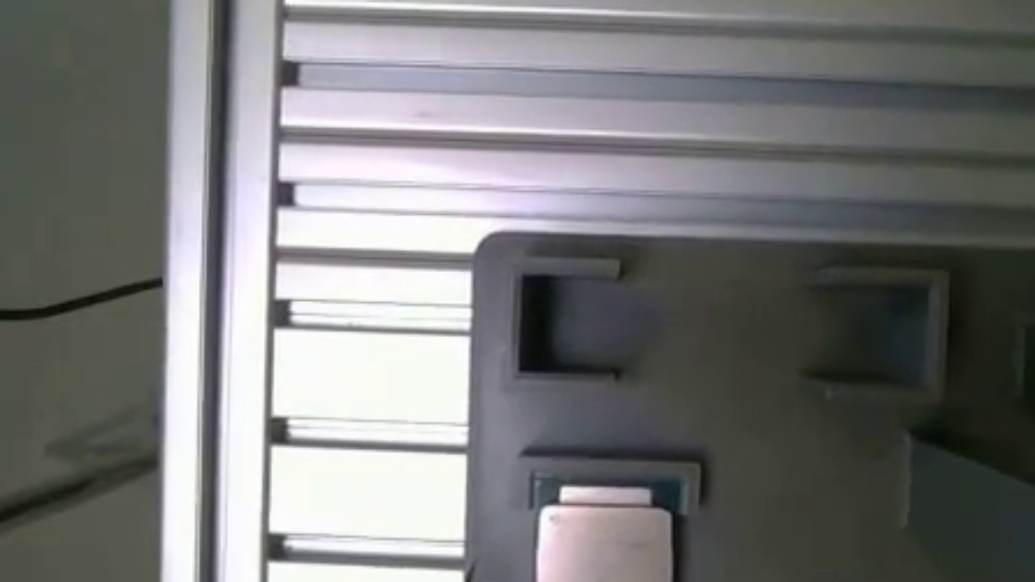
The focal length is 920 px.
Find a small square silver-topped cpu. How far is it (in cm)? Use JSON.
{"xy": [602, 571], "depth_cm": 28.6}
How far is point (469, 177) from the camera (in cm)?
30.4
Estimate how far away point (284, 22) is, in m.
0.30
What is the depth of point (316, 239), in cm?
30.6
